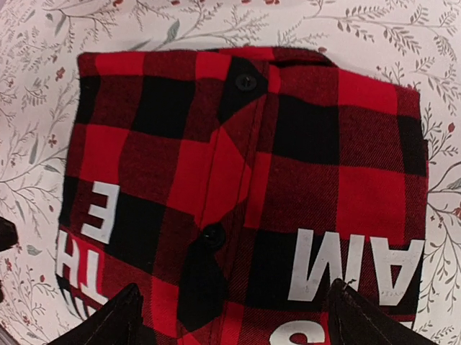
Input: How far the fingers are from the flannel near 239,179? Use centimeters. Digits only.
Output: 5.5
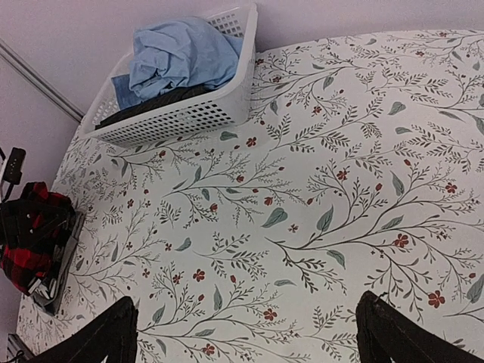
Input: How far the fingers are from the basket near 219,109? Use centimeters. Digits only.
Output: 28.9
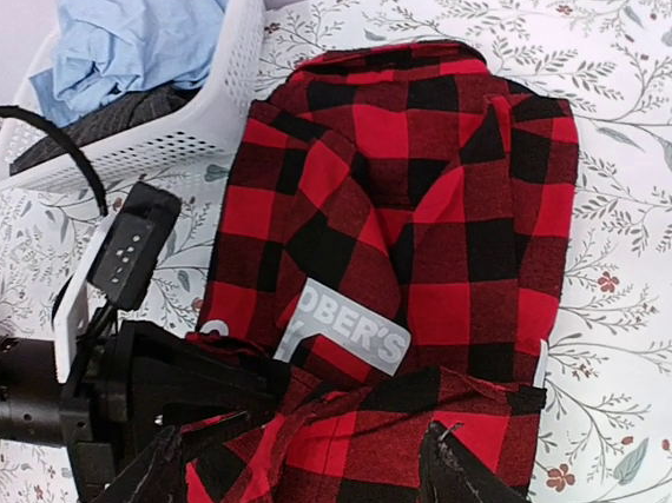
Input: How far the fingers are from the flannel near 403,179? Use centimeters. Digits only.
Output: 20.9
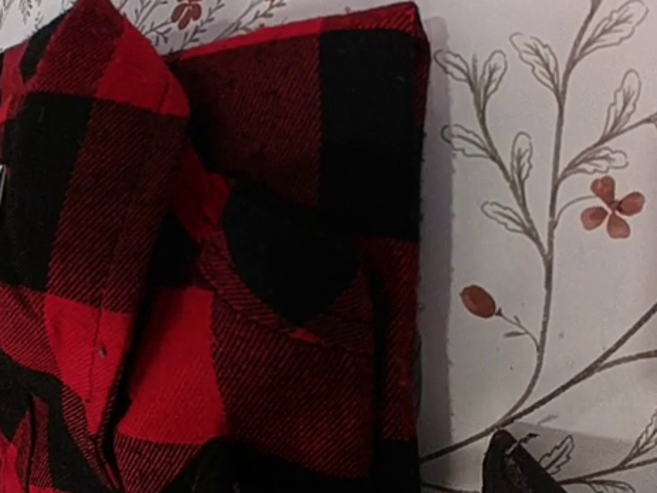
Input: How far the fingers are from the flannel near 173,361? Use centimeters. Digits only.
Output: 4.3
